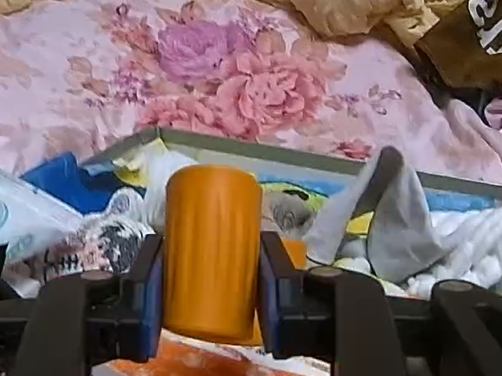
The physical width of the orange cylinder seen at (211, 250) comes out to 21 millimeters.
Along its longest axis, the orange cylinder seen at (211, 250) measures 39 millimeters.
